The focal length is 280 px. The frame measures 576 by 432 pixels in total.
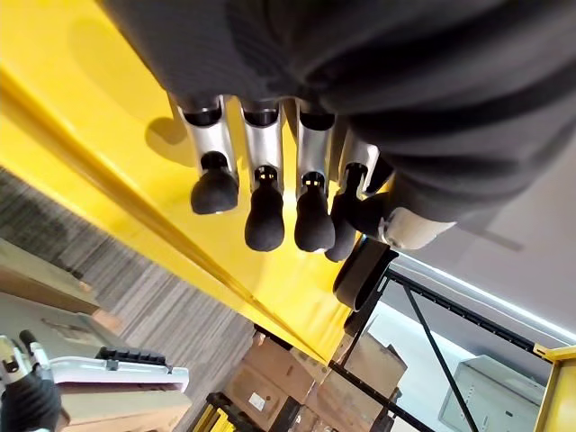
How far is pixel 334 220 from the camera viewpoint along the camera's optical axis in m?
0.14

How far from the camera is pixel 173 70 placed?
0.08 meters

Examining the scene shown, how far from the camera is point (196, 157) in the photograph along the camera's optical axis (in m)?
0.12

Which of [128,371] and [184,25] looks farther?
[128,371]

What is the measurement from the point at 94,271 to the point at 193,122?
0.88m

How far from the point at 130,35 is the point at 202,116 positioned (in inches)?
1.44

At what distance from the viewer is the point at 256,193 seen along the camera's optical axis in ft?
0.42

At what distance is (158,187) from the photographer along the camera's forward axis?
0.14 metres

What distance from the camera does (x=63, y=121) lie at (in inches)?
4.05

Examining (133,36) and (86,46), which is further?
(86,46)

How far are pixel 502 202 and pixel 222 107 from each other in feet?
0.32

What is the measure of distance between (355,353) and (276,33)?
5.519 ft

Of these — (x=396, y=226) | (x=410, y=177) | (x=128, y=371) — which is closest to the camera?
(x=410, y=177)

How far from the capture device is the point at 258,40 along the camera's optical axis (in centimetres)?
6.9

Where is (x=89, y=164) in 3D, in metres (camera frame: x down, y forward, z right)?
(-0.027, 0.115, -0.084)

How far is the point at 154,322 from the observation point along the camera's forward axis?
3.566 feet

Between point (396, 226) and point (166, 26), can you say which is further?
point (396, 226)

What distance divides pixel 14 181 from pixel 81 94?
0.69 m

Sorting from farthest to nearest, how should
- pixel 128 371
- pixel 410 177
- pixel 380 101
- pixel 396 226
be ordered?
1. pixel 128 371
2. pixel 396 226
3. pixel 410 177
4. pixel 380 101

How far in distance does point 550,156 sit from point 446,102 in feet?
0.10

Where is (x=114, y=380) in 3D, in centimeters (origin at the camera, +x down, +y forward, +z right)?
(22.0, 40.7, -26.2)

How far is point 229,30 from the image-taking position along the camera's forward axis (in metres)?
0.07

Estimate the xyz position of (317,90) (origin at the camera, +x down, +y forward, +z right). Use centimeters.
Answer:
(-3.8, 7.5, 0.6)
